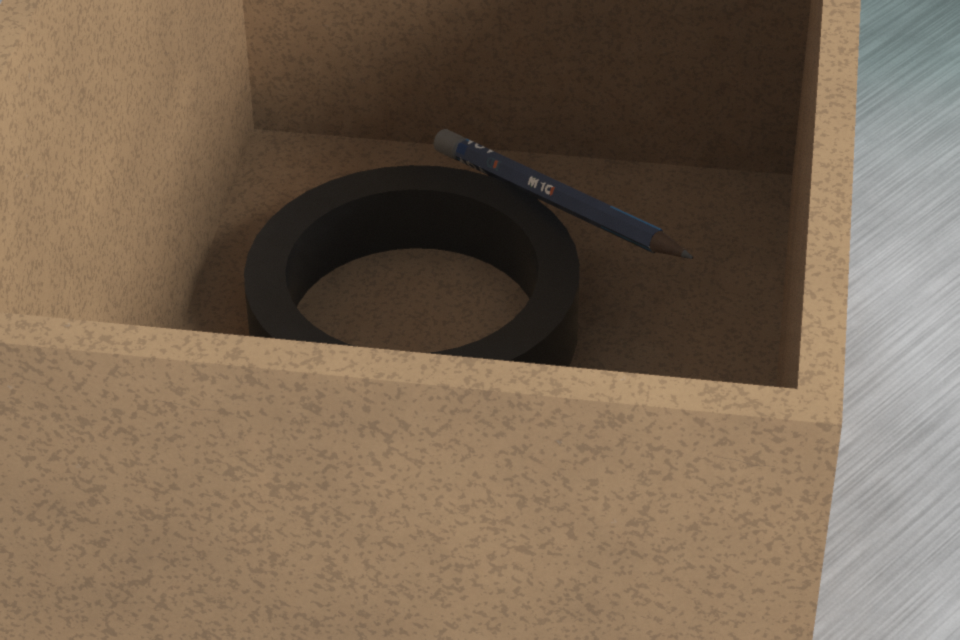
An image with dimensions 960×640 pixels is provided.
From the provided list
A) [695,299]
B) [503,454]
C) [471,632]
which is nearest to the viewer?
[503,454]

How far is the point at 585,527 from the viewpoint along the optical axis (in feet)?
1.498

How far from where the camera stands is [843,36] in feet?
1.716

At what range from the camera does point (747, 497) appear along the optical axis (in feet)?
1.458

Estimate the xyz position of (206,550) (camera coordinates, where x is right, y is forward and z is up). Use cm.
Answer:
(-5.7, 47.9, -4.8)

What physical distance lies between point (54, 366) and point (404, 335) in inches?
10.05

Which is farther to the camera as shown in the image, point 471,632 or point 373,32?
point 373,32

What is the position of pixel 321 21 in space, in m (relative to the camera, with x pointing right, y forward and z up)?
(-0.052, 0.742, 0.097)

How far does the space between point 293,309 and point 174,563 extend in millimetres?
195

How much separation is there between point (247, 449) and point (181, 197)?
242 mm

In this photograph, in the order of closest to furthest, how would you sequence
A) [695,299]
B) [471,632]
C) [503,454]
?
1. [503,454]
2. [471,632]
3. [695,299]

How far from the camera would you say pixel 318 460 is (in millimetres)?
455

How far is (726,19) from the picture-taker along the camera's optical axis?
0.718 m

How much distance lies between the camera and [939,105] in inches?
31.03

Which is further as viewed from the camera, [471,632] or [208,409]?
[471,632]

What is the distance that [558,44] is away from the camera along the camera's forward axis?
2.409 ft

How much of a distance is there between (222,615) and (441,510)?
63mm

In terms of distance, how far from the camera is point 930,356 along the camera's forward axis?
0.693 meters

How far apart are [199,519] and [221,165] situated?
0.278 meters

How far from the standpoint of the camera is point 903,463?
65.9 centimetres

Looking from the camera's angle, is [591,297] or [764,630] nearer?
[764,630]

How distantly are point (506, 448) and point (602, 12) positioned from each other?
0.306 meters

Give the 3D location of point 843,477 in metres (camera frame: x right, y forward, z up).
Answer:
(0.105, 0.654, -0.045)
